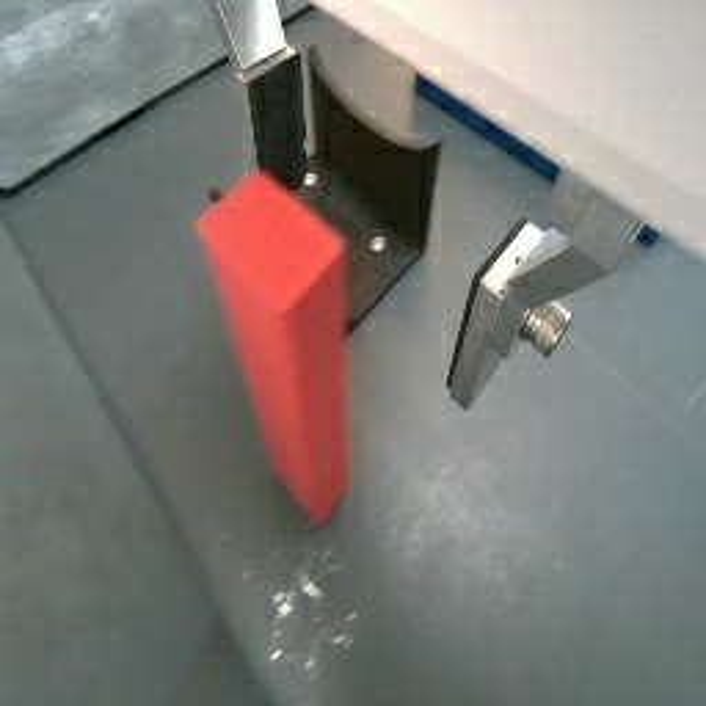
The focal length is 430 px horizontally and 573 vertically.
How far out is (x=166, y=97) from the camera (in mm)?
414

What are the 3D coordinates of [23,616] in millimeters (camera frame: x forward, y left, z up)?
(168, 127, -78)

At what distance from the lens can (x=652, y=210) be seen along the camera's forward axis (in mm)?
64

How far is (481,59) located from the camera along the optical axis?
0.074 meters

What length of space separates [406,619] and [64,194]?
1.201ft

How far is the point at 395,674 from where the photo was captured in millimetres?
212

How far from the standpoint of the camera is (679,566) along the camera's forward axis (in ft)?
0.752

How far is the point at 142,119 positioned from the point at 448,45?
40.5 cm

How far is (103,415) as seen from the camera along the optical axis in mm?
259

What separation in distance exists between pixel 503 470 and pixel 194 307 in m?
0.223

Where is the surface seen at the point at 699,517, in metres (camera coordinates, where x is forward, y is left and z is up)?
(0.240, -0.199, -0.069)

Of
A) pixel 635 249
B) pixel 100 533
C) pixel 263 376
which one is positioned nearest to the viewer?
pixel 263 376

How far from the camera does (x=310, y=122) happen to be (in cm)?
39.4

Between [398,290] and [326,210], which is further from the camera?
[326,210]

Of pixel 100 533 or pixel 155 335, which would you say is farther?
pixel 155 335

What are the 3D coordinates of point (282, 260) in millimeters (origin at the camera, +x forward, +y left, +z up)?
(126, 18, 20)

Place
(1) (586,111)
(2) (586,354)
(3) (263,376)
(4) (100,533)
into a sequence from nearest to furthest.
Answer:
(1) (586,111), (3) (263,376), (4) (100,533), (2) (586,354)

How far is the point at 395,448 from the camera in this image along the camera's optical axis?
0.261 metres

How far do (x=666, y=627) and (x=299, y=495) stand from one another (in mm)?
195

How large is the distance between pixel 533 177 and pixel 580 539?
0.735 feet

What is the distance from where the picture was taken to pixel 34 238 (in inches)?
13.41

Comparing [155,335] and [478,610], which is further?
[155,335]

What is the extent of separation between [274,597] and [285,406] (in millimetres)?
106
